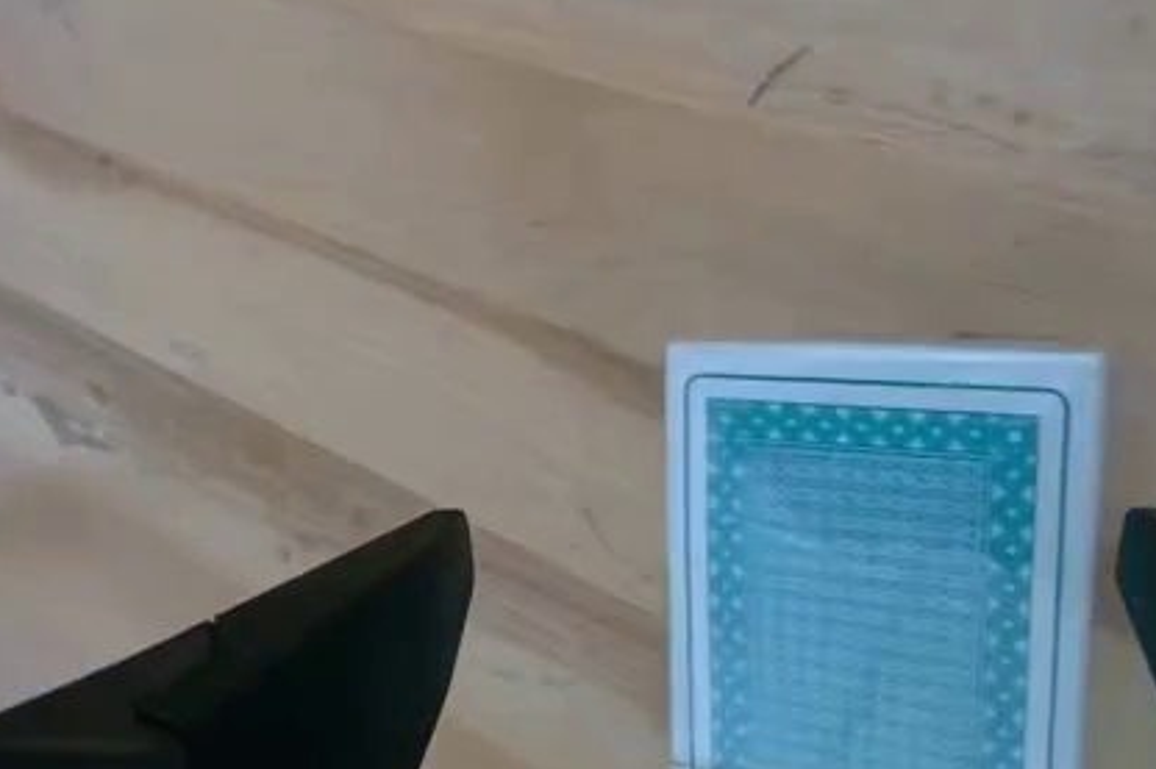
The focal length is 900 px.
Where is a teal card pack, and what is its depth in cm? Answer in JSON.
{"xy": [885, 467], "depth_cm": 13.2}
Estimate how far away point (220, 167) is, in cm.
20.7
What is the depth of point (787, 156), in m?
0.152
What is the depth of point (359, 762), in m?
0.080
